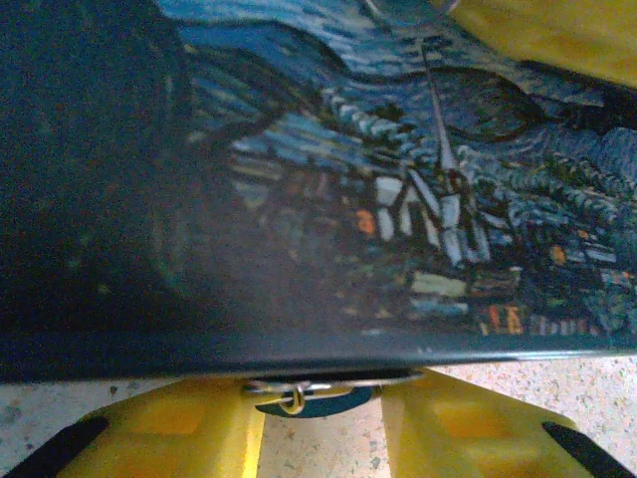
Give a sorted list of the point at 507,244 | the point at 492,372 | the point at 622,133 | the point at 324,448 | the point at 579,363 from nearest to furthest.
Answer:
the point at 507,244
the point at 622,133
the point at 324,448
the point at 492,372
the point at 579,363

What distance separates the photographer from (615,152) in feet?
0.258

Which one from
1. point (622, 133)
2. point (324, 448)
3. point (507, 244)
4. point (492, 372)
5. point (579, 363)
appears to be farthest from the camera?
point (579, 363)

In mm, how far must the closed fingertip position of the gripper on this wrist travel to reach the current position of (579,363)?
145

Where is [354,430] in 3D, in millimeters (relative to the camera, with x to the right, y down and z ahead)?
(11, 56, 113)

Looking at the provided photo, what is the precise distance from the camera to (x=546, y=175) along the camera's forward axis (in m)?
0.065

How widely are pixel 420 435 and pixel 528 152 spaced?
49mm

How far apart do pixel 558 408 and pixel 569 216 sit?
13.3 cm

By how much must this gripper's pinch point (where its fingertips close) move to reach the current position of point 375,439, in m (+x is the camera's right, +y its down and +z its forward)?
(0.016, 0.026, 0.023)

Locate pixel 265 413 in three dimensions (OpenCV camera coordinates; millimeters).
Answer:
(-13, 43, 95)

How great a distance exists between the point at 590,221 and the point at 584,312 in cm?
1.8

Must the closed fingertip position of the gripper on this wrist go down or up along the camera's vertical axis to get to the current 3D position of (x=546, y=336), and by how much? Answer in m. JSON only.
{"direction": "up", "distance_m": 0.021}

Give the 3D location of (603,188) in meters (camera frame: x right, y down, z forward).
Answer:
(0.054, -0.009, 0.073)

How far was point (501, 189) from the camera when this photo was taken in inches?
2.27

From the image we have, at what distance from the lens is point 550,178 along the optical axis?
6.5cm

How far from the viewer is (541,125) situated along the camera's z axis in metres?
0.068

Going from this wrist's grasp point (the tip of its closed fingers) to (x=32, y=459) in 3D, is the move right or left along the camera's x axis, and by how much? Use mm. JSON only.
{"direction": "left", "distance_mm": 41}

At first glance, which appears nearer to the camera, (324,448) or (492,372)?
(324,448)

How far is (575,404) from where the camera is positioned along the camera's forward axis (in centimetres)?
16.4

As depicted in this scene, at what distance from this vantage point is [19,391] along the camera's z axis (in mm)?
81

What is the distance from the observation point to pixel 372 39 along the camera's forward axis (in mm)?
55

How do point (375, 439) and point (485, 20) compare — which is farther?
point (375, 439)

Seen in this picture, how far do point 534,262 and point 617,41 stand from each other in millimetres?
33

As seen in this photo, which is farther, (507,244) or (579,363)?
(579,363)

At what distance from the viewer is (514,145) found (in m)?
0.063

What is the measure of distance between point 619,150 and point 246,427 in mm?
94
